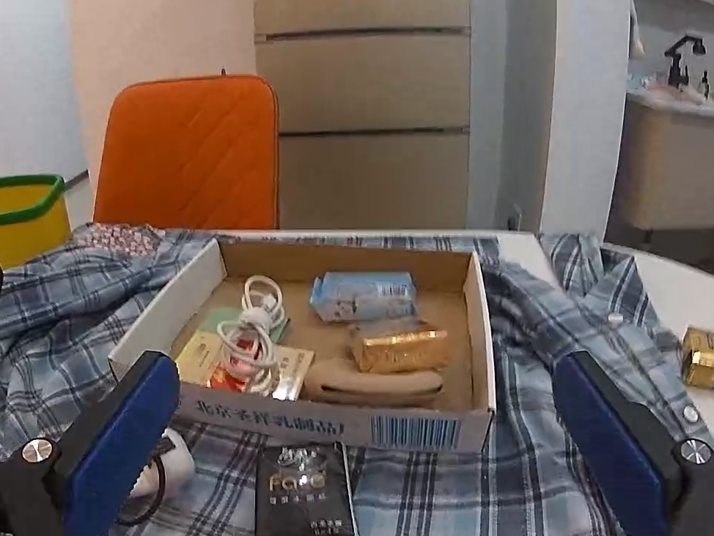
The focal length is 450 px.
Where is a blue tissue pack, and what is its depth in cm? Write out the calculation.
Location: (340, 296)
Edge pixels: (310, 297), (415, 297)
Apparent span = 415 - 310 = 105 px
True span ≈ 8.4 cm
Distance = focal length · true span / apparent span = 450 · 8.4 / 105 = 36.0 cm
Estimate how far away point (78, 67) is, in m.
1.46
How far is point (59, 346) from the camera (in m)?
0.31
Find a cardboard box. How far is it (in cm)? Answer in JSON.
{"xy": [450, 292], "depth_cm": 38.6}
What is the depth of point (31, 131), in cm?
246.9
